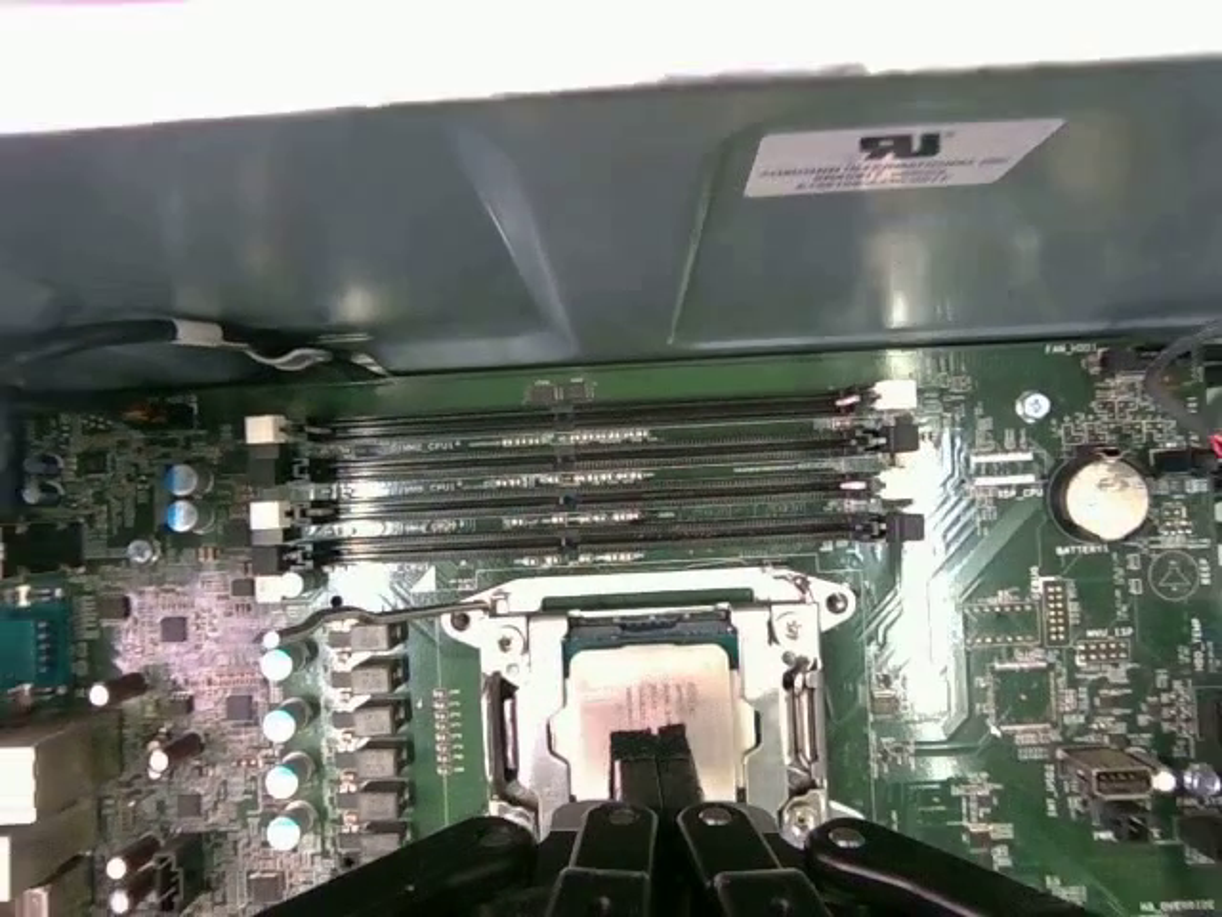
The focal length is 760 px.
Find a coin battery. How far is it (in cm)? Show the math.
Pixel: (1098, 497)
Edges: (1097, 447), (1097, 541)
Apparent span = 541 - 447 = 94 px
Real span ≈ 2.3 cm
Distance from the camera = focal length × real span / apparent span = 760 × 2.3 / 94 = 18.6 cm
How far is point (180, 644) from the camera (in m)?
0.19
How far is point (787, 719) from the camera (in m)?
0.18
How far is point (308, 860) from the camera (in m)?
0.19
